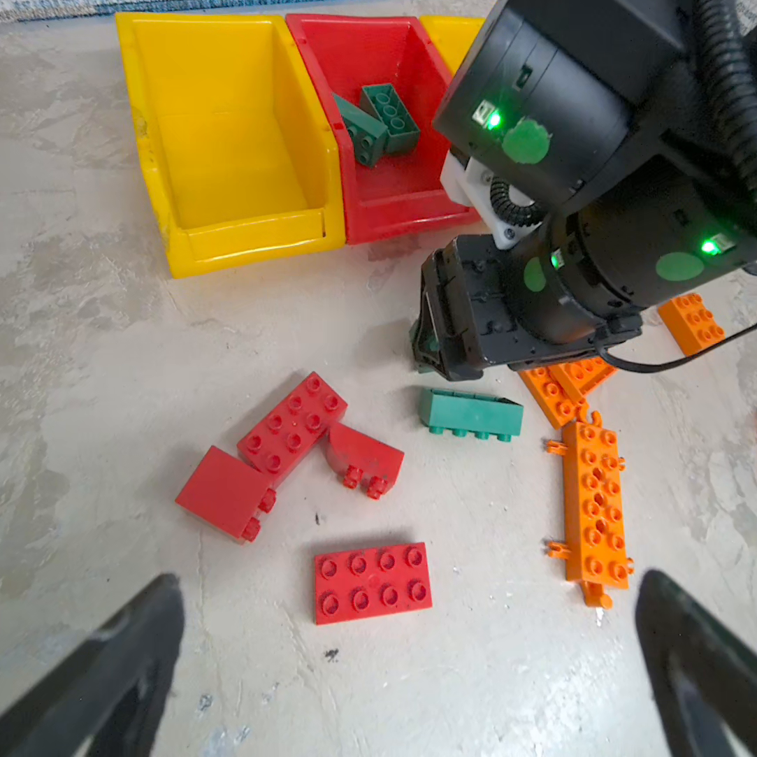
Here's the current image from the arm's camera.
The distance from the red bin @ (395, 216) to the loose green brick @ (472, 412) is 149 millimeters.
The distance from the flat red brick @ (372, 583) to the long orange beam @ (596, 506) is 152 millimeters.
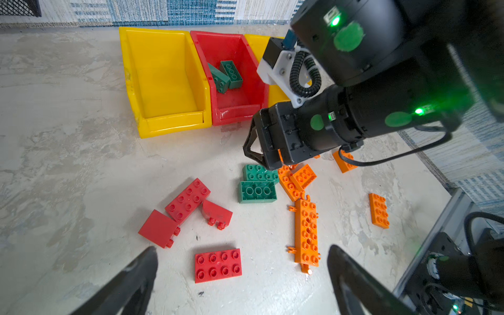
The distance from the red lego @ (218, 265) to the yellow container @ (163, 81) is 338 millimeters.
